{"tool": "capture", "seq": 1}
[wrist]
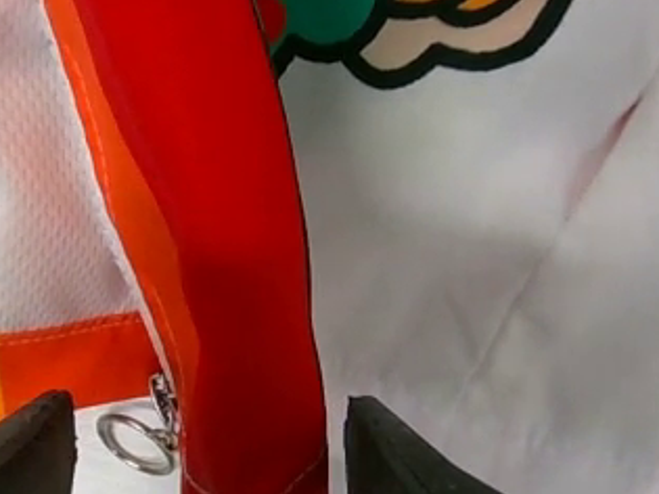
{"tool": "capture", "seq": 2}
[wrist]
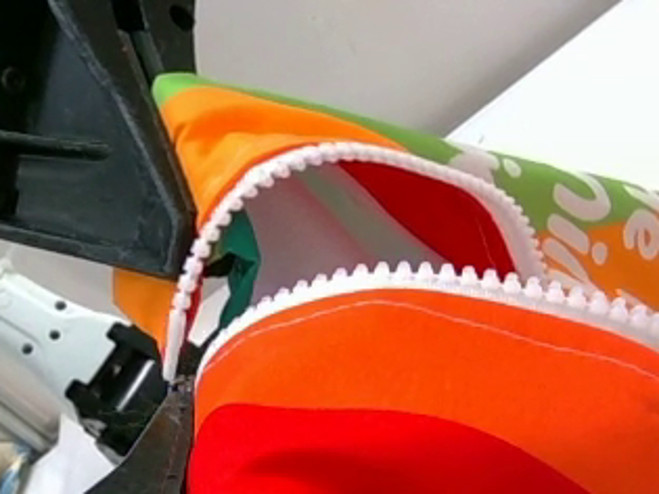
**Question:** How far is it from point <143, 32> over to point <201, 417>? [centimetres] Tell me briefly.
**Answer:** Point <143, 32> and point <201, 417> are 11.5 cm apart.

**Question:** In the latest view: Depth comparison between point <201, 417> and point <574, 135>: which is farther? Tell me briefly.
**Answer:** When point <201, 417> and point <574, 135> are compared by camera distance, the farther is point <574, 135>.

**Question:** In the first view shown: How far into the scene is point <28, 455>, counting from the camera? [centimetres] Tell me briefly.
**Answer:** Measured from the camera, point <28, 455> is 11.3 cm away.

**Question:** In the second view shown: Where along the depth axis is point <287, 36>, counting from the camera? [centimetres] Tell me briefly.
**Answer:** Point <287, 36> has a depth from the camera of 74.9 cm.

